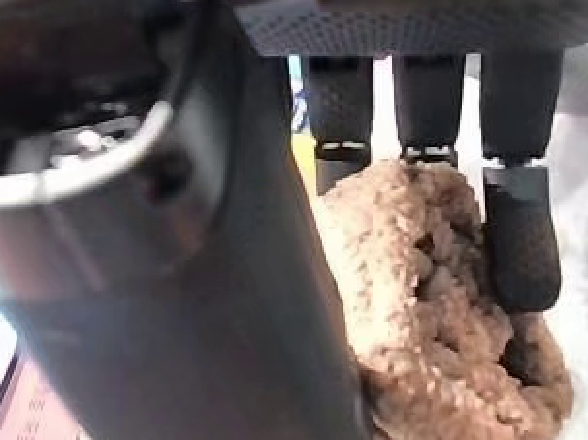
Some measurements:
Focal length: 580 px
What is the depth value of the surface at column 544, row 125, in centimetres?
Approximately 12.0 centimetres.
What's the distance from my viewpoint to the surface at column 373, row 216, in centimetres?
Approximately 11.5 centimetres.
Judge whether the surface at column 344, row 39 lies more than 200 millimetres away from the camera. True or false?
False.
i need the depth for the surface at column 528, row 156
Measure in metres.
Approximately 0.124 metres.
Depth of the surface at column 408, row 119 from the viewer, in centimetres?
Approximately 13.7 centimetres.
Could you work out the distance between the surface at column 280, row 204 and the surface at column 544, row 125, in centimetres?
Approximately 8.0 centimetres.
